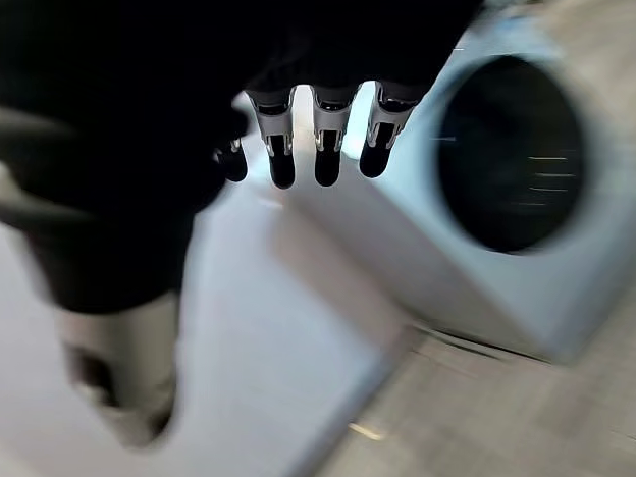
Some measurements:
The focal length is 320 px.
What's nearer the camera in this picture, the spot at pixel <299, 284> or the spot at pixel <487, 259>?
spot at pixel <487, 259>
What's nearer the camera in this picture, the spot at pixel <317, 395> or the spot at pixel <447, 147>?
spot at pixel <447, 147>
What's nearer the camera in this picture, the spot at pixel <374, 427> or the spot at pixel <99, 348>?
spot at pixel <99, 348>
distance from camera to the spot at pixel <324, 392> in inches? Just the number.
39.9
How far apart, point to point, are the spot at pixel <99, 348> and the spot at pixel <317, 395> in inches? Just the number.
41.6
